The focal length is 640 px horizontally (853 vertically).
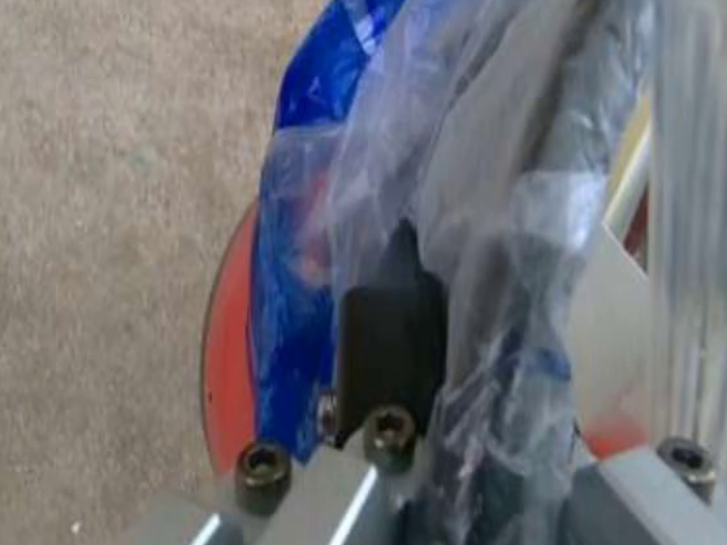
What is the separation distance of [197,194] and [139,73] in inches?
3.43

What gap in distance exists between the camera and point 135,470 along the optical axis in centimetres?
42.1

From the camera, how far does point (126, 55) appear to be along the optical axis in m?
0.50

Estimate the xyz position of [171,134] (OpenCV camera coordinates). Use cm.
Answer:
(-15.1, -8.2, 50.2)

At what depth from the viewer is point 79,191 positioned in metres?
0.46

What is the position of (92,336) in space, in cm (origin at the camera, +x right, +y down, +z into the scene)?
(-18.4, 3.2, 43.2)

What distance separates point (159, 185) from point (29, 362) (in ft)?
0.44

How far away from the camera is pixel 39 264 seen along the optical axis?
16.91 inches

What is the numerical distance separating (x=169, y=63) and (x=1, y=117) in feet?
0.42

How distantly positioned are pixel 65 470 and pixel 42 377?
1.88 inches

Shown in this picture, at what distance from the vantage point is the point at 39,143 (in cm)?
45.2

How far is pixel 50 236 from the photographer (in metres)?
0.44

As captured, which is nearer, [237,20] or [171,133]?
[171,133]

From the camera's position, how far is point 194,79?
52.5 centimetres

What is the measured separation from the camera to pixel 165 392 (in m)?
0.44

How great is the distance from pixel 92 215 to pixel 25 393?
0.10 meters

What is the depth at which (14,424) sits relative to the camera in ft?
1.30

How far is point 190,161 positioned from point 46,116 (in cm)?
10.5

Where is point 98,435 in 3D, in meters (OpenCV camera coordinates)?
(-0.174, 0.080, 0.416)
